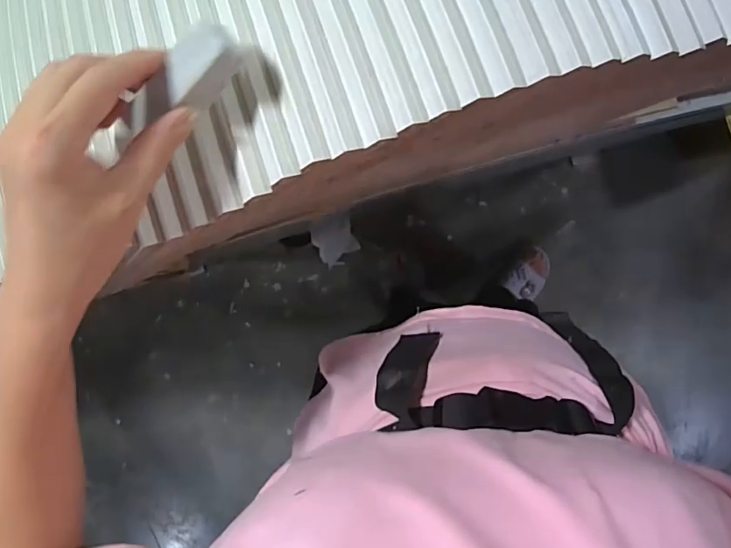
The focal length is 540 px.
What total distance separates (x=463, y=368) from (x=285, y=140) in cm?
19.8

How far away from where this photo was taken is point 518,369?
36.3 centimetres

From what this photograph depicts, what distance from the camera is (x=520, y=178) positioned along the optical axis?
1264 mm

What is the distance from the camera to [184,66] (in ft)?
0.76

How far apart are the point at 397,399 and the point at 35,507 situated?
24.3 centimetres

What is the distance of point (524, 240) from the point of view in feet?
4.19

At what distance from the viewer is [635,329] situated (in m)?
1.25

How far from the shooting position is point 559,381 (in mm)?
358

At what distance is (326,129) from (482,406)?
0.628 feet

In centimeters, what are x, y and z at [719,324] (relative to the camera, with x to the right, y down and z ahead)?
(93.5, 12.7, 119.4)

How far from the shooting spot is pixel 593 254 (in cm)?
125.4

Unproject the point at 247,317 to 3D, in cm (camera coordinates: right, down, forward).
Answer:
(-31.8, 11.8, 143.2)

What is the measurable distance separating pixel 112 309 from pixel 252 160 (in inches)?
55.57

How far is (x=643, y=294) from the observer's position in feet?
4.04

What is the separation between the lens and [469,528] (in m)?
0.20

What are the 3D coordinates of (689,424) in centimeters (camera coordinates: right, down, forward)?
(88.9, 40.5, 123.8)

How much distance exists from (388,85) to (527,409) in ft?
0.70
